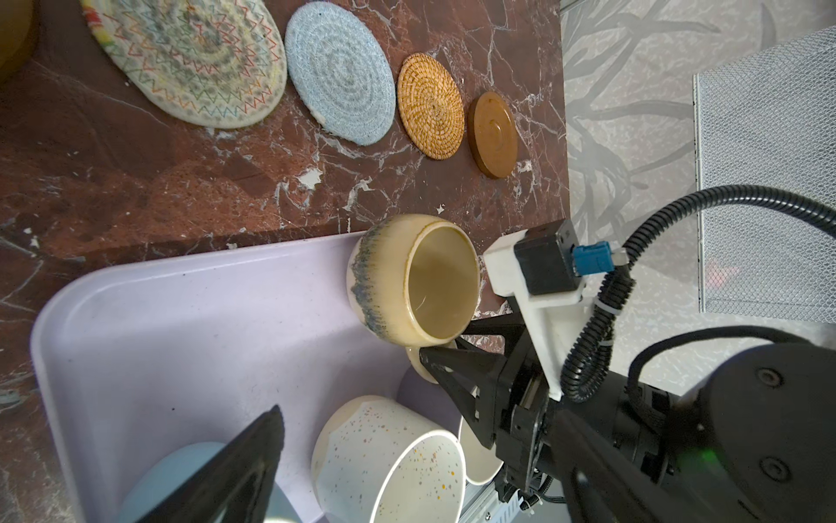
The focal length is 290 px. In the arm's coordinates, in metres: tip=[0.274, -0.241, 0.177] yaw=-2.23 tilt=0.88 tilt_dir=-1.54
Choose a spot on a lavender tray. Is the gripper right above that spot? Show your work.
Lavender tray: pixel (190, 326)
Spot straight below the gripper: (258, 344)
Offset right in the image: about -0.041 m
Offset up in the image: about 0.017 m
Image right, in the arm's axes = (cos(yaw), sin(yaw)) = (cos(-2.23), sin(-2.23)) = (-0.612, -0.790)
Image up, in the arm's axes = (-sin(yaw), cos(yaw)) = (0.790, -0.612)
Move = offset right * image right + offset up * image up = -0.041 * (-0.612, -0.790) + 0.017 * (0.790, -0.612) = (0.039, 0.022) m
New position = tip + move = (0.274, -0.241) + (0.039, 0.022) = (0.313, -0.219) m
Length of the move = sqrt(0.039^2 + 0.022^2) = 0.045 m
Lined up (within 0.02 m)? 0.045 >= 0.02, so no
